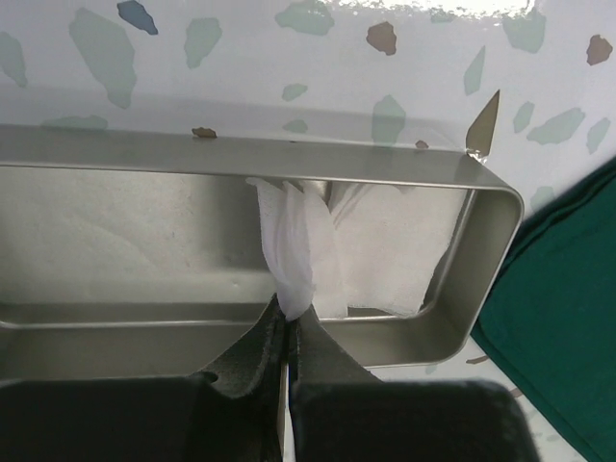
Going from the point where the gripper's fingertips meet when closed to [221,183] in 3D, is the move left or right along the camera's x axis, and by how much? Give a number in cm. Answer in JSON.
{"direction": "left", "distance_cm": 2.5}

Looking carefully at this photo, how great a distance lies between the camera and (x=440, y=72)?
12.6cm

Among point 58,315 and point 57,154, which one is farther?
point 58,315

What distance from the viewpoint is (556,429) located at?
0.275 metres

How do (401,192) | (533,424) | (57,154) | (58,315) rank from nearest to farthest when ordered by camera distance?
(57,154)
(401,192)
(58,315)
(533,424)

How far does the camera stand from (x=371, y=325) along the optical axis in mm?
182

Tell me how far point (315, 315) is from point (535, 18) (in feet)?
0.392

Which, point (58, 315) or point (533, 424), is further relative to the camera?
point (533, 424)

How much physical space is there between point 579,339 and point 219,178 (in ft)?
0.719

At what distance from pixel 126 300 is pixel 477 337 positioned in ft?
0.573

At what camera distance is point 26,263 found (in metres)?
0.142

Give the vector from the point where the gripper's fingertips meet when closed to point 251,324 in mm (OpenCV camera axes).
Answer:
(-21, 18, 26)

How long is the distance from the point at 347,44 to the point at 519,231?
11.1cm

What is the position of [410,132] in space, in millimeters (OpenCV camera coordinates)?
(35, -37, 136)

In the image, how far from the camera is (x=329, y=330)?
0.581 ft

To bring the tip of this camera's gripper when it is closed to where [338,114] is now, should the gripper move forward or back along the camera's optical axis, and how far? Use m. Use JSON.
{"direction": "back", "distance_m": 0.019}

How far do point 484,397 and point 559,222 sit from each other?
0.156m

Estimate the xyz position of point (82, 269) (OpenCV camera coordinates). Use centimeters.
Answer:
(-9.2, 1.4, 14.7)

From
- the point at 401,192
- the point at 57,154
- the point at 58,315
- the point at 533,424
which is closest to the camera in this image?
the point at 57,154

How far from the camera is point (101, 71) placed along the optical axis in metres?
0.112

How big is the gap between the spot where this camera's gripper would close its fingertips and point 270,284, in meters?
0.019

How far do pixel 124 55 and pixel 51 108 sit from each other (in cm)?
2.9

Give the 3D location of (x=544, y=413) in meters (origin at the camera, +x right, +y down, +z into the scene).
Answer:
(0.161, 0.125, 0.259)

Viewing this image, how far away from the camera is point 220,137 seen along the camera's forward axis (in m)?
0.127

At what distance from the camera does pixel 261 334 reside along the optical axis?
0.324ft

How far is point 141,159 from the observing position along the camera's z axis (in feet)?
0.346

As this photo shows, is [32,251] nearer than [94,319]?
Yes
